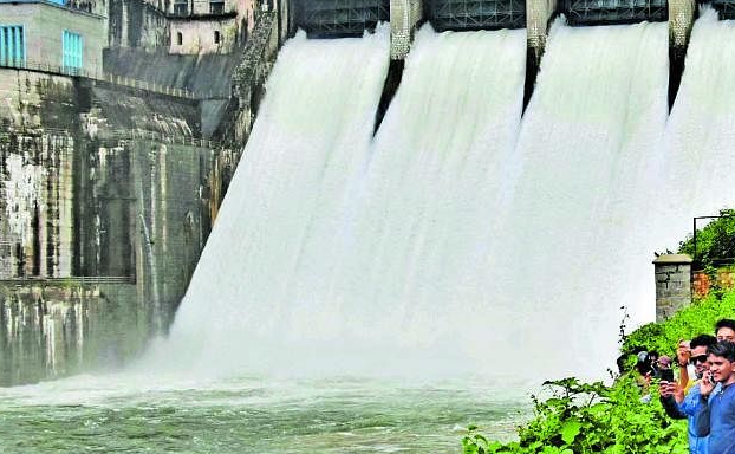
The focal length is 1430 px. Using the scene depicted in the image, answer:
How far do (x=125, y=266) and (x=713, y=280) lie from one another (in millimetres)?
16636

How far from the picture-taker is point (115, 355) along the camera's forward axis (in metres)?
35.2

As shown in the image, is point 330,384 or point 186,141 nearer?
point 330,384

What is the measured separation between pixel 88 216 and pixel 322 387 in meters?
7.59

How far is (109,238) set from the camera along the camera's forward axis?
35395mm

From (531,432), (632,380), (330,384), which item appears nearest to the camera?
(531,432)

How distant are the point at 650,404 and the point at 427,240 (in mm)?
23199

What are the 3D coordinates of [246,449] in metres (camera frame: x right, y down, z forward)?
(-1.81, 3.35, 21.65)

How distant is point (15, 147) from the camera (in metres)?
33.3

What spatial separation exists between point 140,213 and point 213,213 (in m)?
2.97

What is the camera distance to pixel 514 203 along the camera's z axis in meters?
35.2

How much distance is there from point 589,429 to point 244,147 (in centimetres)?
3330

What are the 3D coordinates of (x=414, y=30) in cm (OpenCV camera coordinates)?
(126, -524, 3845)

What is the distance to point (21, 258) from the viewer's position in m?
33.1

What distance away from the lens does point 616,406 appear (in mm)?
12694

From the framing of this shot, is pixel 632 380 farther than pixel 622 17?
No

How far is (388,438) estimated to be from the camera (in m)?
22.3

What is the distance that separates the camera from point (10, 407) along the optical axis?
28.1 metres

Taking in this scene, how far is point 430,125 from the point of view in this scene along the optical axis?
37262mm

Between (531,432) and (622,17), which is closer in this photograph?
(531,432)

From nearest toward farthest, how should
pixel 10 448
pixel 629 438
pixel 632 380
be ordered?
pixel 629 438
pixel 632 380
pixel 10 448

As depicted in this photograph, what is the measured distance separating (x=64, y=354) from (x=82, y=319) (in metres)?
1.11

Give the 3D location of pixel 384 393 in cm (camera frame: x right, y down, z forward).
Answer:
(35, 343, 2956)
